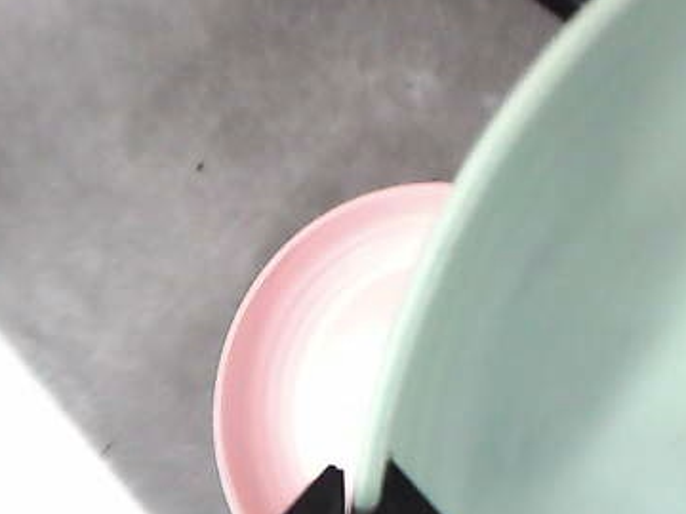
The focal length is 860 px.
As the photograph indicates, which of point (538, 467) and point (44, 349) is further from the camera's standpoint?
point (44, 349)

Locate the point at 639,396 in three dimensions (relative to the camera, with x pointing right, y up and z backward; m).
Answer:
(0.054, -0.026, -0.156)

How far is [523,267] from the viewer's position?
0.130 m

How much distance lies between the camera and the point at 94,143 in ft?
1.619

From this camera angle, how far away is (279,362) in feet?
1.371

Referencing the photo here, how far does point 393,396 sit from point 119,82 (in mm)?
425

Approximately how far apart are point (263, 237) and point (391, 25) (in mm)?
125

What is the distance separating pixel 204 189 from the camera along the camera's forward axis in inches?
18.18

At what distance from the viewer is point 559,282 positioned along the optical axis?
0.137 m

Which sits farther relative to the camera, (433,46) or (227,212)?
(227,212)

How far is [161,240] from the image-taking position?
467 mm

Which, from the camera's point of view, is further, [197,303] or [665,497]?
[197,303]

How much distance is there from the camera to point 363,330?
413 mm

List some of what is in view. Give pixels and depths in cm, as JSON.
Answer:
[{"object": "pale green plate", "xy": [685, 328], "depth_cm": 15.8}]

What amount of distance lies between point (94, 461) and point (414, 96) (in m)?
0.256

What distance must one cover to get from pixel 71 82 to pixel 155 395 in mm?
191

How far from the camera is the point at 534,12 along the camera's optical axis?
409mm

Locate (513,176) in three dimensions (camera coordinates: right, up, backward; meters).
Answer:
(0.023, 0.011, -0.118)
